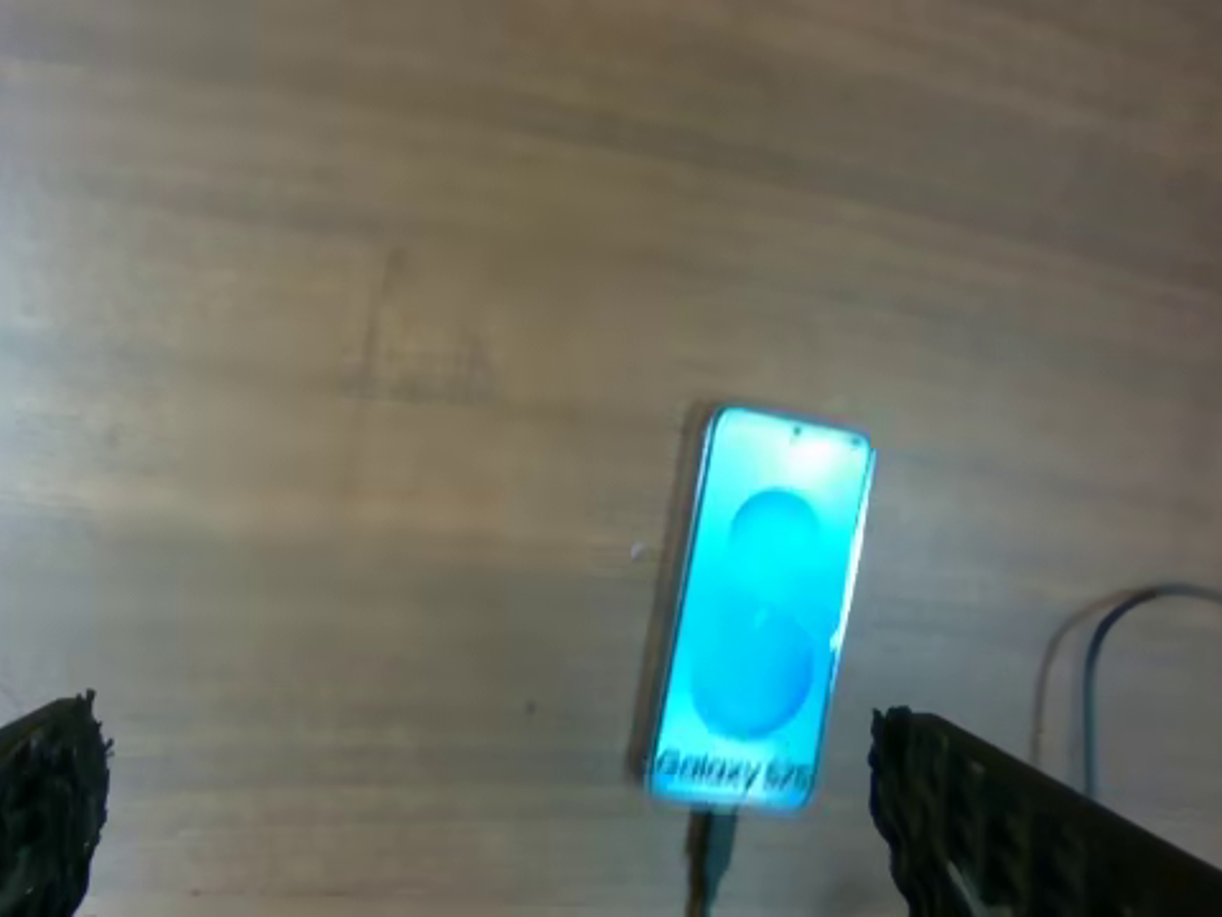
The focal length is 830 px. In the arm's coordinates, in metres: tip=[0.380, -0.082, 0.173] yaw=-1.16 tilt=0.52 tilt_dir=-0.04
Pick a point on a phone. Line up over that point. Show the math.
Phone: pixel (762, 561)
Where the gripper would land: (365, 563)
Offset right in the image ≈ 0.147 m
Offset up in the image ≈ -0.002 m
Image right, in the arm's axes = (cos(yaw), sin(yaw)) = (cos(-1.16), sin(-1.16)) = (0.399, -0.917)
Image up, in the arm's axes = (-sin(yaw), cos(yaw)) = (0.917, 0.399)
Move = offset right × image right + offset up × image up = 0.147 × (0.399, -0.917) + (-0.002) × (0.917, 0.399) = (0.057, -0.136) m
Goal = tip + move = (0.380, -0.082) + (0.057, -0.136) = (0.437, -0.218) m
Length of the move = √(0.057² + (-0.136)²) = 0.147 m
Lined up to begin with (within 0.02 m)? 0.147 ≥ 0.02, so no
